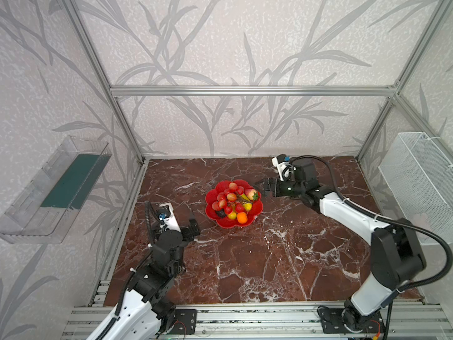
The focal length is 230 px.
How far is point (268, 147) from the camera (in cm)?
121.8
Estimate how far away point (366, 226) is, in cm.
51.4
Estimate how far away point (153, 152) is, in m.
1.25
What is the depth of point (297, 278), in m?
0.85
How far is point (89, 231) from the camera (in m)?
0.87
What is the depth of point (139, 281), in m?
0.55
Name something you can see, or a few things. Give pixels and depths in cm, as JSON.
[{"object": "small fake orange", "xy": [241, 217], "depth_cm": 95.7}, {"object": "red fake cherry tomato bunch", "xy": [228, 201], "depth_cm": 95.5}]
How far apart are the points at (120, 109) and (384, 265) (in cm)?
110.2
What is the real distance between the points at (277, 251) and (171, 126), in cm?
75.8
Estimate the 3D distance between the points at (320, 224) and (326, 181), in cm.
25.7
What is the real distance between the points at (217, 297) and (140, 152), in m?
0.83
